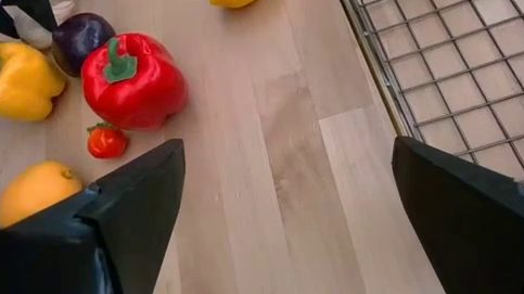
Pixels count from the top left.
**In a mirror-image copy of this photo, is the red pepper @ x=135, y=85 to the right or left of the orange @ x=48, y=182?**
Left.

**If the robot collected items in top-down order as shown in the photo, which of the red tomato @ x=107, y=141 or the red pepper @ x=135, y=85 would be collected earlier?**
The red pepper.

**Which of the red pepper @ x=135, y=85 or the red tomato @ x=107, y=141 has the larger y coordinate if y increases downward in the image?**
The red tomato.

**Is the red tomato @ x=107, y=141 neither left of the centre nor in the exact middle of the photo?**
No.

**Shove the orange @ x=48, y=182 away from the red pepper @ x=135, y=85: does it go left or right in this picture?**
Left.

